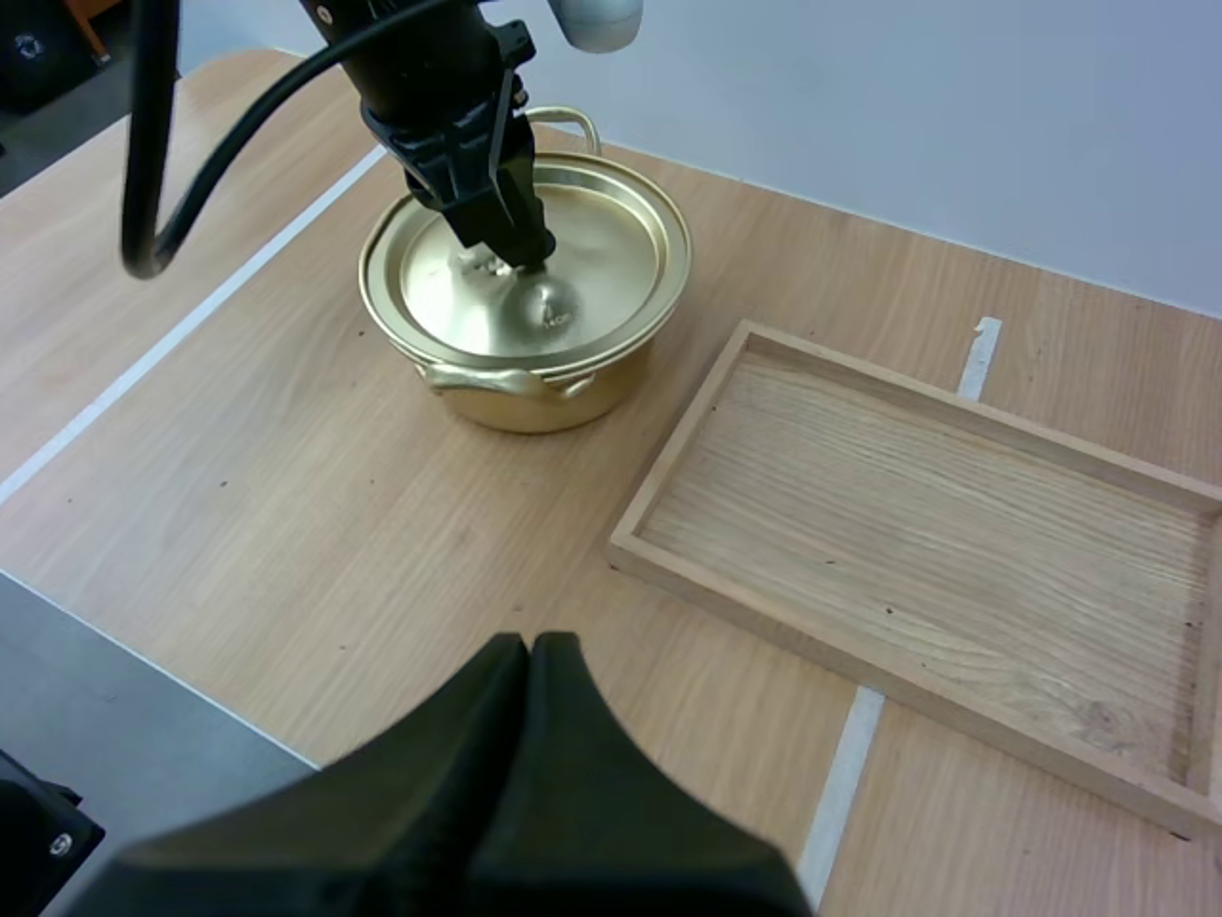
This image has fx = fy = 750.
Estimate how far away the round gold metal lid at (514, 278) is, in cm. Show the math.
True size ≈ 16.2 cm
Opposite edges: (379, 321), (683, 225)
Size in pixels = √((683 − 379)² + (321 − 225)²) = 319 px
Distance from the camera = focal length × true size / size in pixels = 750 × 16.2 / 319 = 38.1 cm
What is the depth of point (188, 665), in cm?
34.1
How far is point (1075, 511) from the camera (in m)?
0.362
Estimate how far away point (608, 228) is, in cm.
39.4
